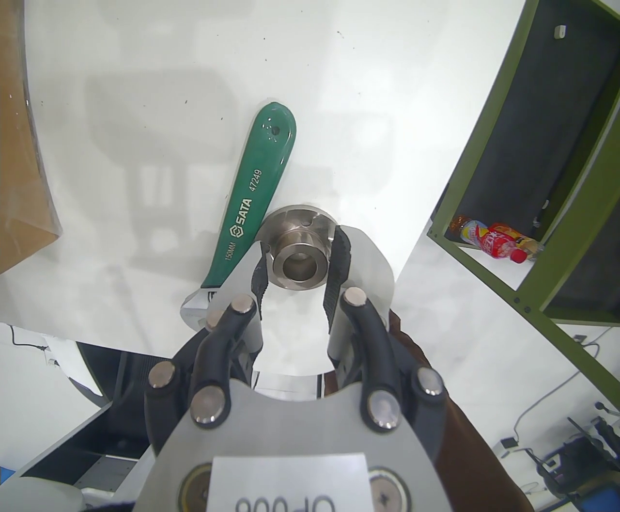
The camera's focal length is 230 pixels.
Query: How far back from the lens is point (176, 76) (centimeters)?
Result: 10.5
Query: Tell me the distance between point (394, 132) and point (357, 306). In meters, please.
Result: 0.092
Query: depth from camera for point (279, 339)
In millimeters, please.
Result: 185
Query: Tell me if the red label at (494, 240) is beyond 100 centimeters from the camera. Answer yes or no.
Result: No
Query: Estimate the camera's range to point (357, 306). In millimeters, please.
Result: 82
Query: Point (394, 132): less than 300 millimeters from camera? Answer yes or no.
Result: Yes
